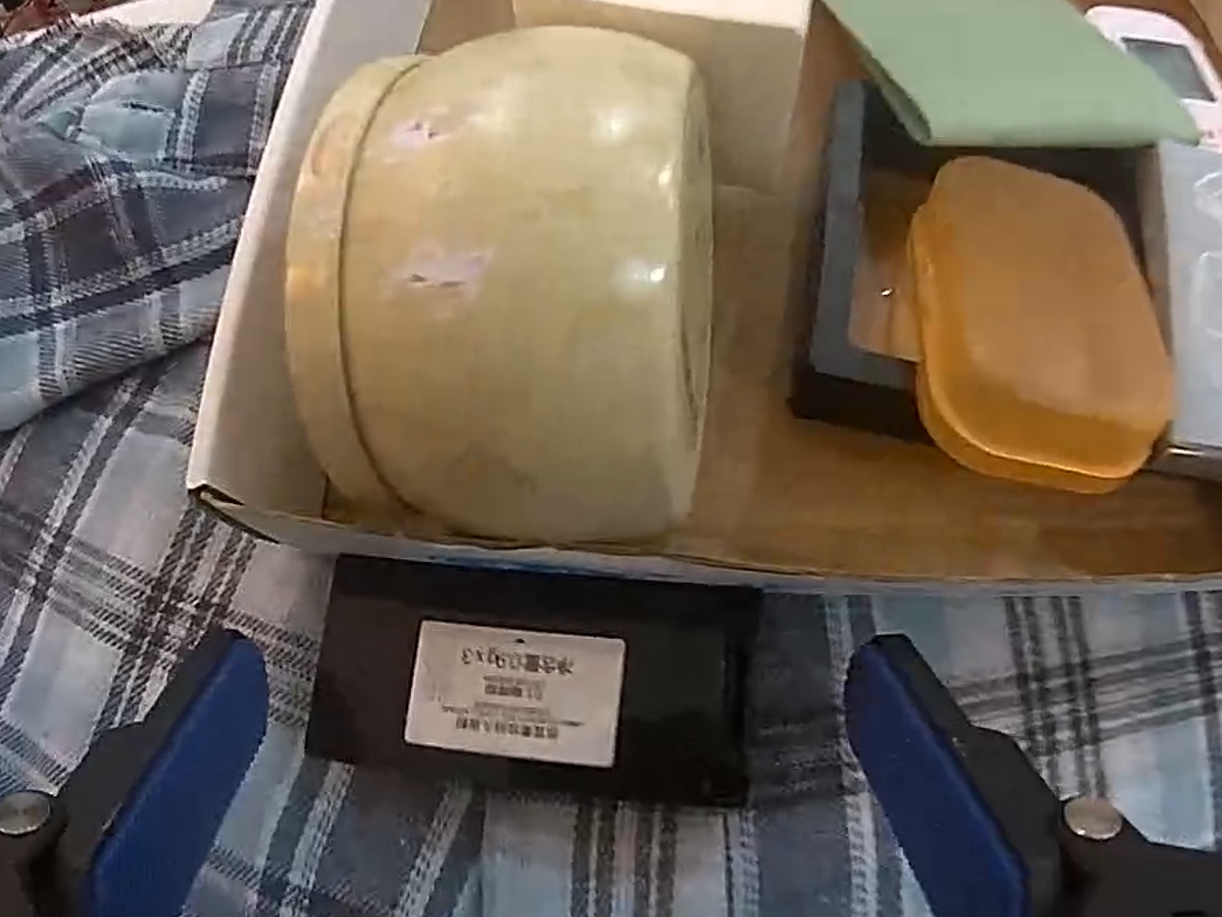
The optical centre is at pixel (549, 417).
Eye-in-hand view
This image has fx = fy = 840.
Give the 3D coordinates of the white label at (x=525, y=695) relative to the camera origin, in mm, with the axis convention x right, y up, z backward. (-3, -41, -118)
